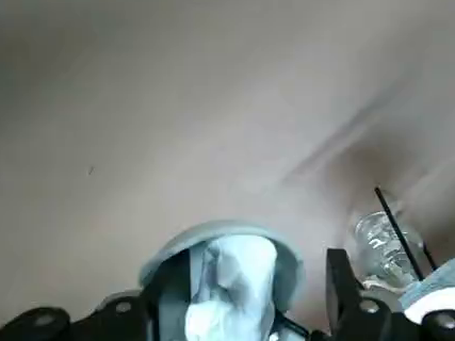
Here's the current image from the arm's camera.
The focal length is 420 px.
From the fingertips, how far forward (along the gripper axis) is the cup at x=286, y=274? 1.7 cm in the pointing direction.
